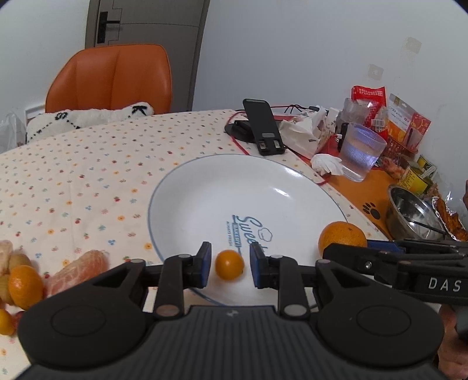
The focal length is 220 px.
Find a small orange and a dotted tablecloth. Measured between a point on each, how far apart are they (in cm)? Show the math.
Small orange: at (230, 264), depth ≈ 16.5 cm
Dotted tablecloth: at (73, 175), depth ≈ 24.4 cm
Difference in the image plane ≈ 23.4 cm
Depth difference = 24.4 − 16.5 = 7.9 cm
Straight-line distance = √(difference in the image plane² + depth difference²) = √(23.4² + 7.9²) = 24.7 cm
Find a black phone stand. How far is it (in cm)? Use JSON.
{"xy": [263, 129], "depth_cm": 38.6}
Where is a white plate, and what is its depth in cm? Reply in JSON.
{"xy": [205, 187], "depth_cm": 25.0}
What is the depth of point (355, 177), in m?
0.385
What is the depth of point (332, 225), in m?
0.165
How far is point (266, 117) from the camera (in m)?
0.395
